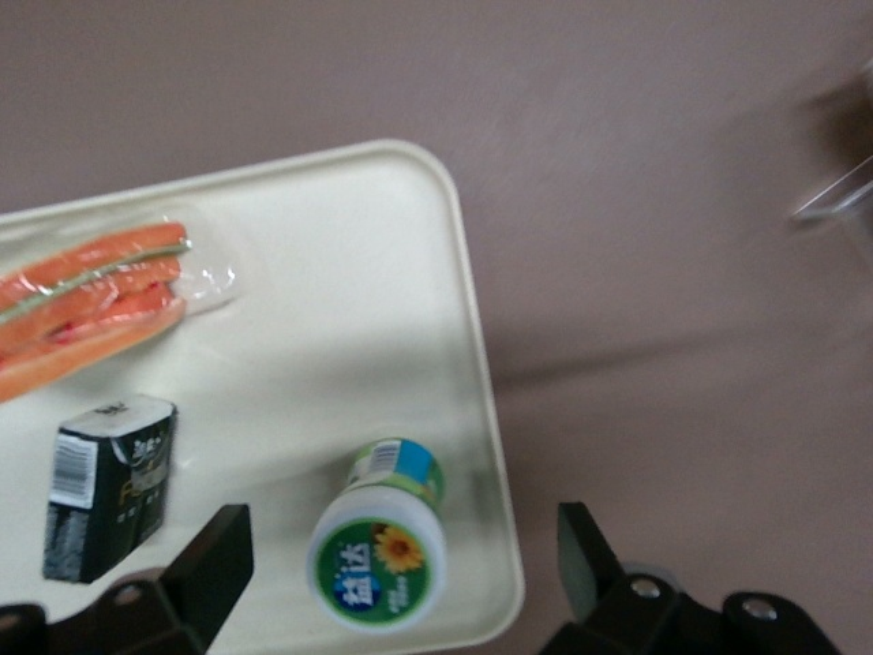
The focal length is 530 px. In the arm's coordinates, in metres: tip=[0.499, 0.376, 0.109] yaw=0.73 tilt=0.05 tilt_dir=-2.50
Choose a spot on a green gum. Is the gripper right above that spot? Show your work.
Green gum: at (379, 545)
Going straight down, the gripper lands at: (436, 401)
Gap right in the image ≈ -0.017 m
Gap up in the image ≈ -0.034 m
Image right, in the arm's axes = (cos(yaw), sin(yaw)) = (cos(0.73), sin(0.73)) = (0.745, 0.667)
Image up, in the arm's axes = (-sin(yaw), cos(yaw)) = (-0.667, 0.745)
Move = gap right * image right + gap up * image up = -0.017 * (0.745, 0.667) + (-0.034) * (-0.667, 0.745) = (0.010, -0.037) m
New position = tip + move = (0.499, 0.376) + (0.010, -0.037) = (0.509, 0.339) m
Distance to move = sqrt(0.010^2 + (-0.037)^2) = 0.038 m
Lined up (within 0.02 m)? 0.038 >= 0.02, so no
